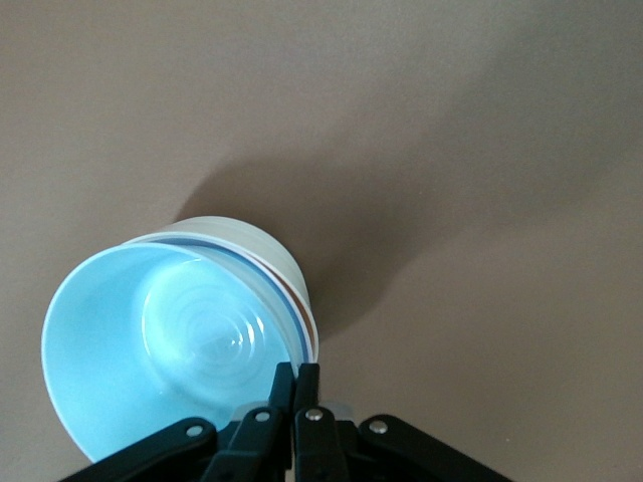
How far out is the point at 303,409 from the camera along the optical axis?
12.1cm

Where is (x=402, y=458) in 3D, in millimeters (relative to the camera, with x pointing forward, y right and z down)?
(96, 19, 54)

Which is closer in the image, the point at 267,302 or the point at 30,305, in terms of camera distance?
the point at 267,302

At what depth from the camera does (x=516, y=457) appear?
0.255m

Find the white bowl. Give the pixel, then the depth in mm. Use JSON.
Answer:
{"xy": [255, 251], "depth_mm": 173}

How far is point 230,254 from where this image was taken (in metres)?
0.167

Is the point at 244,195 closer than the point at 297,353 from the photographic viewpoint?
No

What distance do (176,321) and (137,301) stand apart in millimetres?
22

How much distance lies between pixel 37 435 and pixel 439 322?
290 mm

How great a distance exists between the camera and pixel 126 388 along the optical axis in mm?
188

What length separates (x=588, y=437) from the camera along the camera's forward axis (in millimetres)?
244

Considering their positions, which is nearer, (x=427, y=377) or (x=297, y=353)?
(x=297, y=353)

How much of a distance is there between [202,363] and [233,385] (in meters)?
0.021

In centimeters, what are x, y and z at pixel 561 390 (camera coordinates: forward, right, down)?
(23.4, 14.4, 9.0)

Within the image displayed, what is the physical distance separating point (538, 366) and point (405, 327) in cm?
8.3

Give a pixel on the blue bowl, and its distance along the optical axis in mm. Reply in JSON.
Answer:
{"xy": [162, 351], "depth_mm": 206}

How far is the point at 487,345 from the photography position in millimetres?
229

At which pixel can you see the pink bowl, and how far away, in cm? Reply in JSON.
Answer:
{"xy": [299, 301], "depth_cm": 17.6}

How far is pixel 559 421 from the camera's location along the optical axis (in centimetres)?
24.2

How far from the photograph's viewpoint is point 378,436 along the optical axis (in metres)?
0.105
